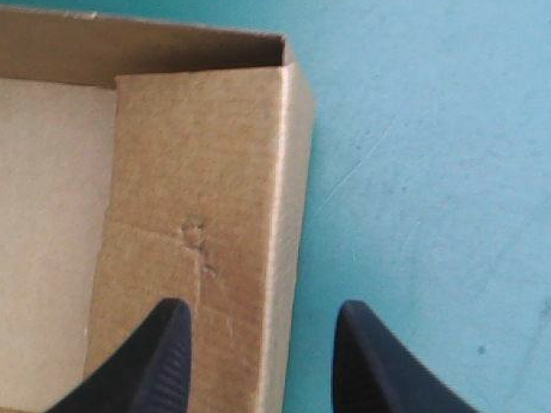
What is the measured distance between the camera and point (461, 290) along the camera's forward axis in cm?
30.4

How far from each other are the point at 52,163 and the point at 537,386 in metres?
0.273

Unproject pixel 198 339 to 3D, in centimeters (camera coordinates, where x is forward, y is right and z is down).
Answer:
(22.8, -3.0, 5.1)

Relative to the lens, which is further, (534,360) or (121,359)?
(534,360)

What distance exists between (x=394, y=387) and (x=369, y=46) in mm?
262

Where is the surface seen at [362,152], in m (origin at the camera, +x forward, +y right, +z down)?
(0.316, 0.046, -0.029)

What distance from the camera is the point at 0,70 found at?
313mm

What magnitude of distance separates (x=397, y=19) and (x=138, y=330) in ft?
0.872

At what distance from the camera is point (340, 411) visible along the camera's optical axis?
114 millimetres

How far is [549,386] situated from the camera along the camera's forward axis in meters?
0.296

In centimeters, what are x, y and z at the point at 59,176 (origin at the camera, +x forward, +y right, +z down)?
(32.0, -11.8, -1.6)

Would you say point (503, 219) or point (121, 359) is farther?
point (503, 219)

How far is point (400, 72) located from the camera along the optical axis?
31.8 centimetres

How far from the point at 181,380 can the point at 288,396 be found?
0.686 ft

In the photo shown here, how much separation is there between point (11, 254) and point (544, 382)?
0.920ft

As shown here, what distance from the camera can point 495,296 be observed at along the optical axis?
303mm

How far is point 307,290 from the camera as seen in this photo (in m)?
0.311

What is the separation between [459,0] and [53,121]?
23.0 cm

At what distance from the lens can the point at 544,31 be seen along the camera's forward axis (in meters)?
0.313

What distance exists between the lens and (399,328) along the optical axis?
0.305 meters
